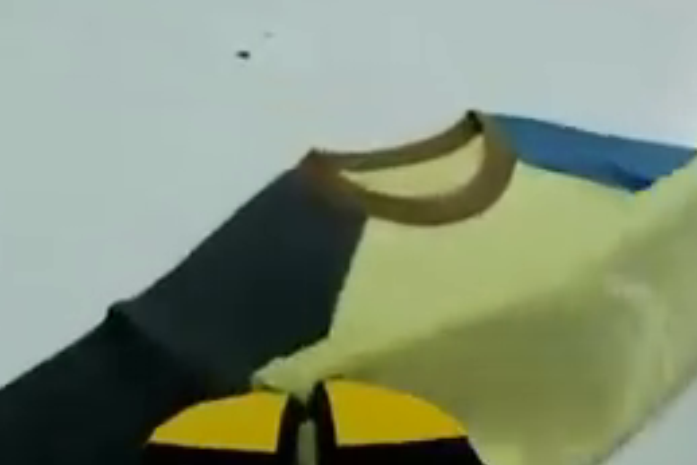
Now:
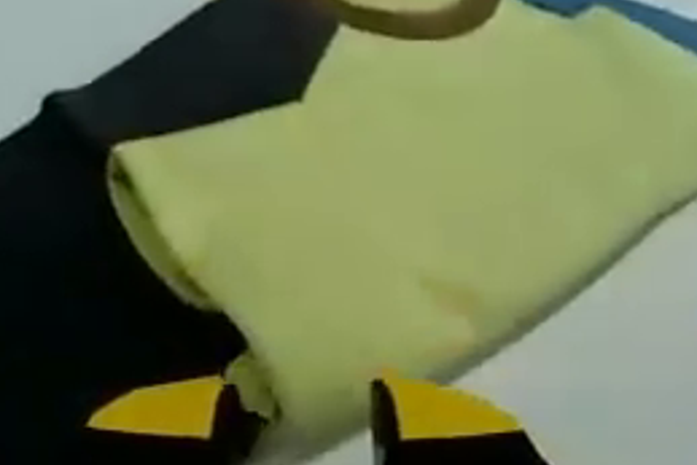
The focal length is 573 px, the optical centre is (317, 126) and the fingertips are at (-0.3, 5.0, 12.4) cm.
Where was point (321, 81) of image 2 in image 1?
[355, 281]
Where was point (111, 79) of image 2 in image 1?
[166, 286]
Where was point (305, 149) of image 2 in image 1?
[346, 356]
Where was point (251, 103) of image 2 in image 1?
[294, 310]
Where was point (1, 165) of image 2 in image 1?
[75, 370]
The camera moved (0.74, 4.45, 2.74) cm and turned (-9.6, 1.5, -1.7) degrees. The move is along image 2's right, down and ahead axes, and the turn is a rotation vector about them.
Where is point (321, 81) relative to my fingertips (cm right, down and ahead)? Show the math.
Match in image 1: (355, 281)
Lens distortion: small
Corrected for the turn = (355, 281) rotated by (9.6, -1.5, 1.7) degrees = (336, 182)
Parallax in y = 182 - 81 = 101 px
Pixels from centre = 182 - 126 = 56 px
Depth = (focal length * move down - pixels from centre * move ahead) / parallax = (573 * 4.45 - 56 * 2.74) / 101 = (2549.85 - 153.44) / 101 = 2396.41 / 101 = 23.7 cm
Right of the camera = (x - centre x) * depth / focal length = (321 - 317) * 23.7 / 573 = 0.2 cm
Down from the camera = (y - centre y) * depth / focal length = (81 - 126) * 23.7 / 573 = -1.9 cm
Offset = (right, down, depth) - fingertips = (0.2, -1.9, 23.7) - (-0.3, 5.0, 12.4) = (0.5, -6.9, 11.3) cm
Between the fingers? no
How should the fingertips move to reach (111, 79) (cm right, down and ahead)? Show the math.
Match in image 1: (166, 286)
Lens distortion: too large to triangulate
Depth: about 21.0 cm
Right of the camera: about -7.9 cm
Down from the camera: about -1.8 cm
Offset = (right, down, depth) - fingertips = (-7.9, -1.8, 21.0) - (-0.3, 5.0, 12.4) = (-7.6, -6.8, 8.6) cm
Between the fingers? no
